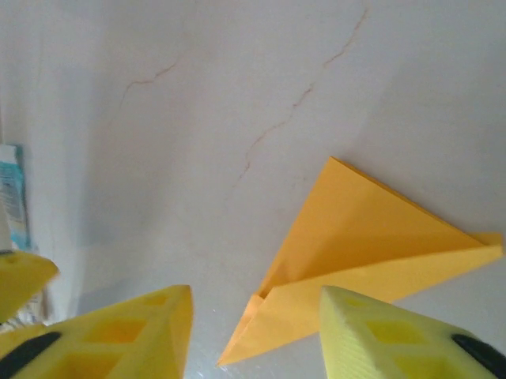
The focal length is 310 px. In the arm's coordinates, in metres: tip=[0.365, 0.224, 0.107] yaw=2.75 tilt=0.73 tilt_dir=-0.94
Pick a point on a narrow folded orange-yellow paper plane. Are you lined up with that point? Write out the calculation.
Narrow folded orange-yellow paper plane: at (371, 253)
Spot straight below the gripper: (360, 237)
Error right in the image ≈ 0.008 m
Error up in the image ≈ -0.008 m
Image right, in the arm's axes = (cos(yaw), sin(yaw)) = (cos(2.75), sin(2.75)) = (-0.924, 0.382)
Image up, in the arm's axes = (-sin(yaw), cos(yaw)) = (-0.382, -0.924)
Move = error right · image right + error up · image up = 0.008 · (-0.924, 0.382) + (-0.008) · (-0.382, -0.924) = (-0.004, 0.010) m
Goal = tip + move = (0.365, 0.224) + (-0.004, 0.010) = (0.361, 0.234) m
Length of the move = √((-0.004)² + 0.010²) = 0.011 m
Lined up (within 0.02 m)? 0.011 < 0.02, so yes
